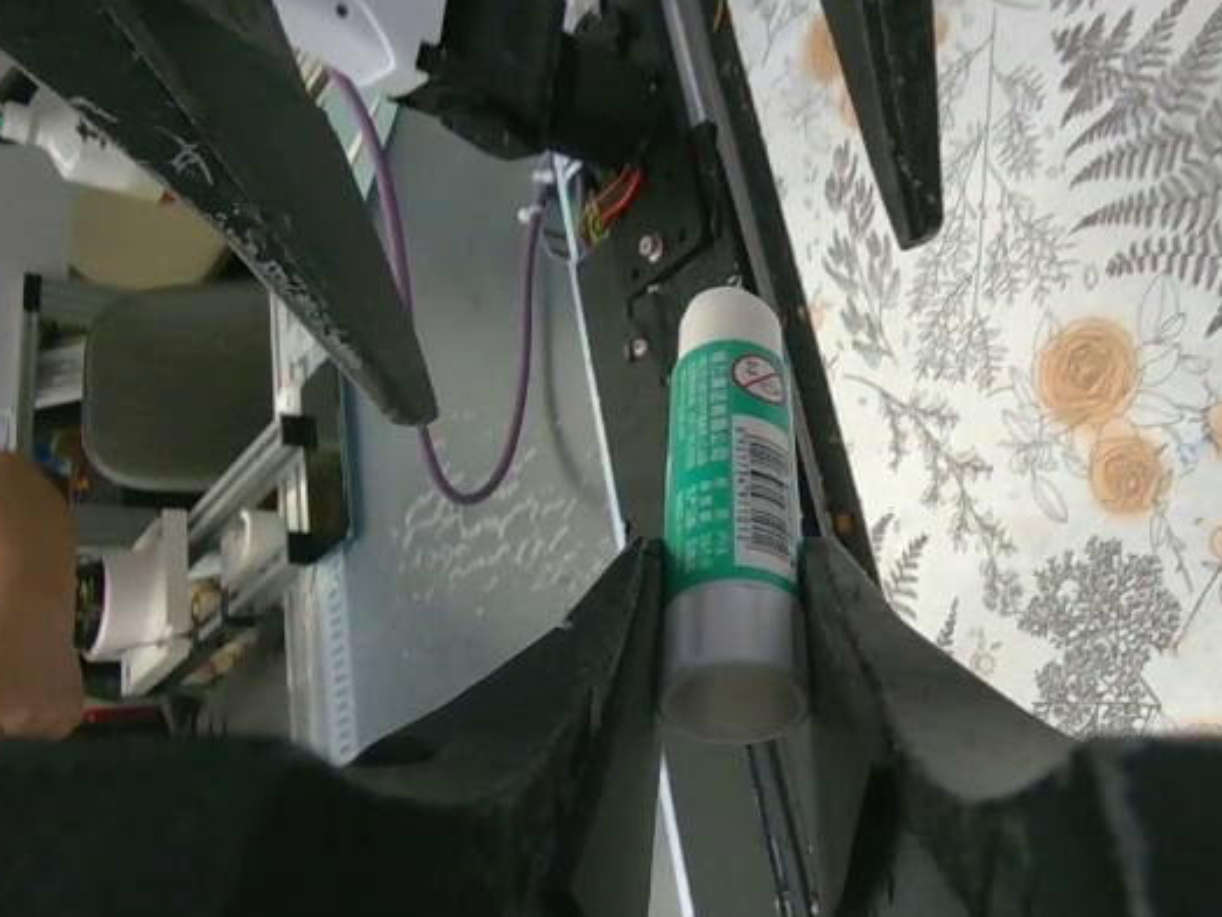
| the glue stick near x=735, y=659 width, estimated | 1.8 centimeters |
